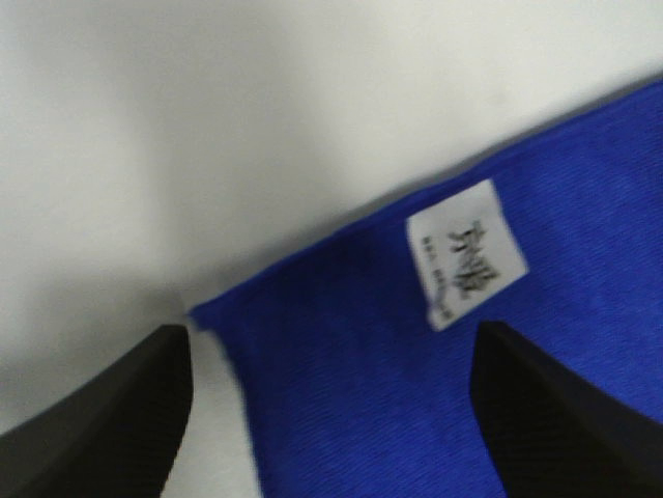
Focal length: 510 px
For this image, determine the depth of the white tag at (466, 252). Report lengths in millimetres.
140 millimetres
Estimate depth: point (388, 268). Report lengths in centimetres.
13.5 centimetres
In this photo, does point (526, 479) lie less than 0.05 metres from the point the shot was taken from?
No
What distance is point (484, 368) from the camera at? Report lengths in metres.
0.113 metres
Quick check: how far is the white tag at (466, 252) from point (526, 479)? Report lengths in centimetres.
6.0 centimetres
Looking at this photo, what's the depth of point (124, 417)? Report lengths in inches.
3.3 inches
